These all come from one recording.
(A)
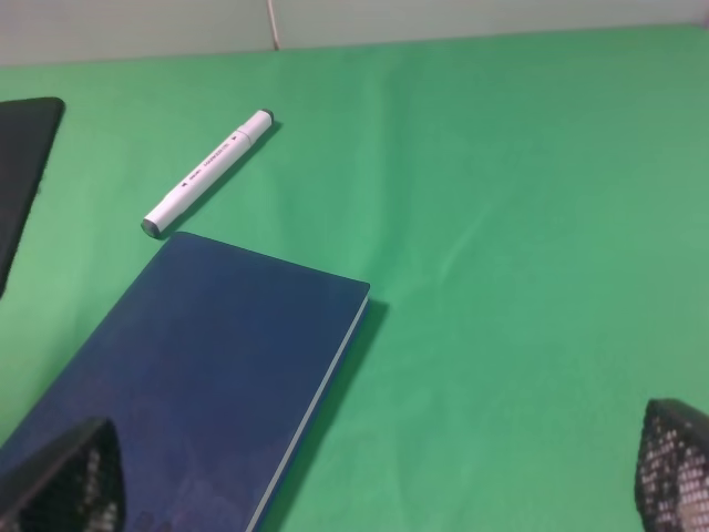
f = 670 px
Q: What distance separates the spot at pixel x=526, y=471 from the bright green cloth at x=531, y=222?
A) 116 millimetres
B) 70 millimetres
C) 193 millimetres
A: C
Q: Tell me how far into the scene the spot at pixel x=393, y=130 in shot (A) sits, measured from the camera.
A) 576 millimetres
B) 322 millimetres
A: A
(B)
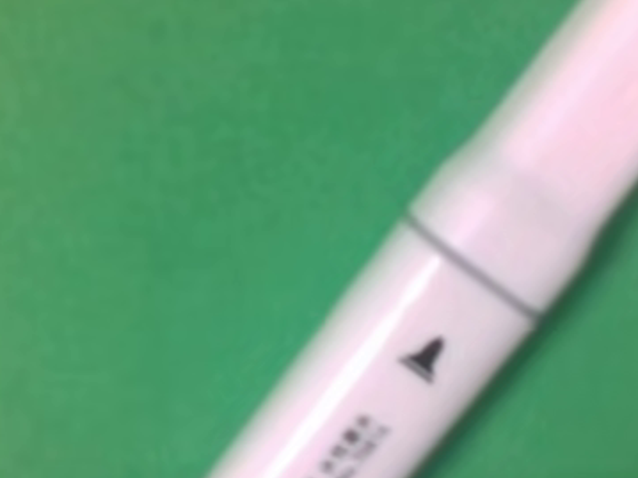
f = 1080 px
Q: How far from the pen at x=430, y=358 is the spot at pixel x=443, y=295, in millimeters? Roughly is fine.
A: 6 millimetres
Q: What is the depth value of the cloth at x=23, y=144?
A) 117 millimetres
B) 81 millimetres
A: A
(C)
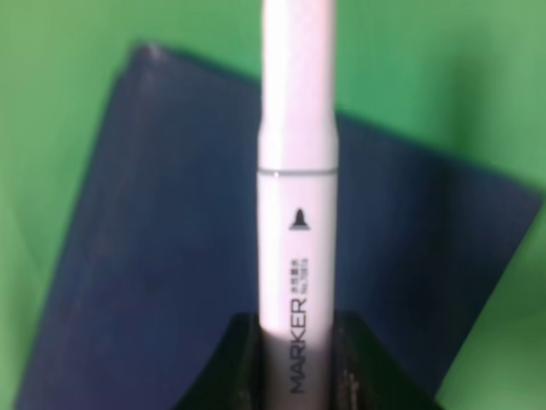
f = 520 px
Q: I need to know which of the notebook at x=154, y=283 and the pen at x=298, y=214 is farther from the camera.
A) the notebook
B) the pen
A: A
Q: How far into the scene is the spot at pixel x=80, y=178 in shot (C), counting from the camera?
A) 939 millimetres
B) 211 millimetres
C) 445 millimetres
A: B
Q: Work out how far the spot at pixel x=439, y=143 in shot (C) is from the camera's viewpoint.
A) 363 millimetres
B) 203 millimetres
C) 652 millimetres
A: B
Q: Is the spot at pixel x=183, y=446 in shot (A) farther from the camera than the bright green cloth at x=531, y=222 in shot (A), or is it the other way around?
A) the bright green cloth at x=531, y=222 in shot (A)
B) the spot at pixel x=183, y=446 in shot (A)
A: A
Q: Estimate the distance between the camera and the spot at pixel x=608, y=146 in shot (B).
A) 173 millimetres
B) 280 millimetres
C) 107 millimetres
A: C
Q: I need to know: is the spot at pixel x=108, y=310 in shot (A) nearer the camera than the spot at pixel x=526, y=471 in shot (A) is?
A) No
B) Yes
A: A
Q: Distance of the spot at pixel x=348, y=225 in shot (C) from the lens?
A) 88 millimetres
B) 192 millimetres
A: B
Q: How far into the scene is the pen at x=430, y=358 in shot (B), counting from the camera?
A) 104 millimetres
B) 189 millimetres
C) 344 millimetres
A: A
